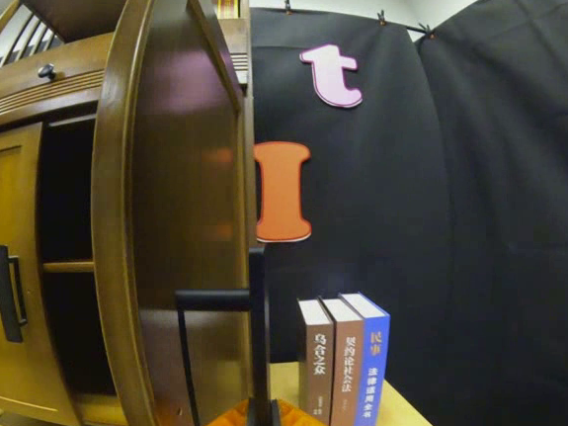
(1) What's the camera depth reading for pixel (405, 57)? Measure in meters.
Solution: 0.99 m.
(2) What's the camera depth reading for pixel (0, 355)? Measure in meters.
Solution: 0.29 m.
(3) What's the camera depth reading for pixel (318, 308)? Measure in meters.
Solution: 0.52 m.
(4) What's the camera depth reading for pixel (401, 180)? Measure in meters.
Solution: 0.94 m.
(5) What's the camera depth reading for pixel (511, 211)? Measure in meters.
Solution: 0.81 m.
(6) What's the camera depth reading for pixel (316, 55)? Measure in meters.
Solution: 0.95 m.
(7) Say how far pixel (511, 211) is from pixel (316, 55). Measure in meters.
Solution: 0.83 m.
